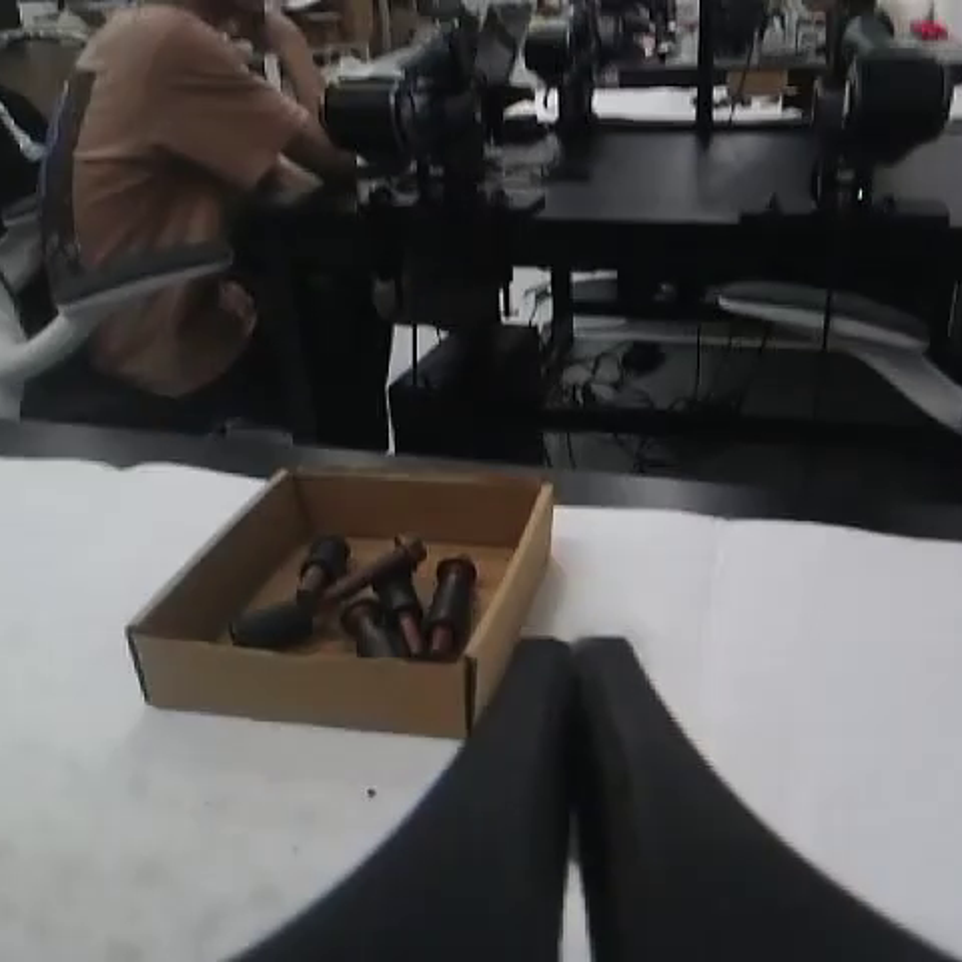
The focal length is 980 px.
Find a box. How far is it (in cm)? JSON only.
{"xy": [492, 520], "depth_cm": 54.0}
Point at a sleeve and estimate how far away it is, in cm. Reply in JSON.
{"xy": [219, 115], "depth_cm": 145.5}
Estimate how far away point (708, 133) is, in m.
1.948
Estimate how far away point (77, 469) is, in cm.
64.5
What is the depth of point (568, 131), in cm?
202.4
